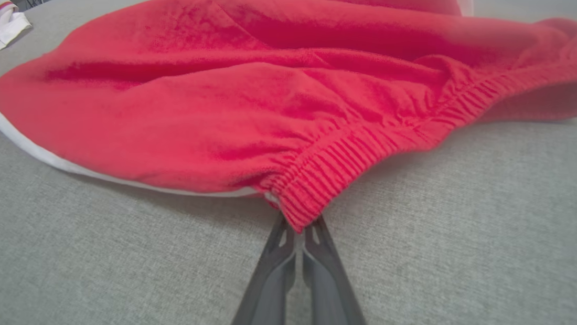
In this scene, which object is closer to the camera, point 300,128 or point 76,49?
point 300,128

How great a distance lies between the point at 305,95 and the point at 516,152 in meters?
0.107

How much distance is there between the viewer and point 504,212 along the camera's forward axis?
102 mm

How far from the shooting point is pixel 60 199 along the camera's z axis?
0.455 feet

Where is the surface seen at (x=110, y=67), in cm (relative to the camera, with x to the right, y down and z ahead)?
(-10.9, -5.8, 16.5)

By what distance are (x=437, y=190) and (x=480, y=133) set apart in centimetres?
4.8

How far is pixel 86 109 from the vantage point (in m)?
0.154

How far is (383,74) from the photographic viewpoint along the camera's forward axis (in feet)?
0.478

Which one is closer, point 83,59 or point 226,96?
point 226,96

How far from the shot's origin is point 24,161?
16.2 centimetres

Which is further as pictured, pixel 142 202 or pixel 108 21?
pixel 108 21

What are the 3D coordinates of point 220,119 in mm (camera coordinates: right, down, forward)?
(-33, -20, 128)

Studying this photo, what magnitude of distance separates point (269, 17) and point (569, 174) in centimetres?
17.2

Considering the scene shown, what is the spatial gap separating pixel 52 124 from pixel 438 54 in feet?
0.722

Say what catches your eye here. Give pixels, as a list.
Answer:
- ribbed waistband [338,157]

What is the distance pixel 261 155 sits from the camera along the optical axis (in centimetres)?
11.3

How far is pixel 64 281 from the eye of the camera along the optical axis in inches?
4.40

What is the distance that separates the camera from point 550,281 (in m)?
0.084
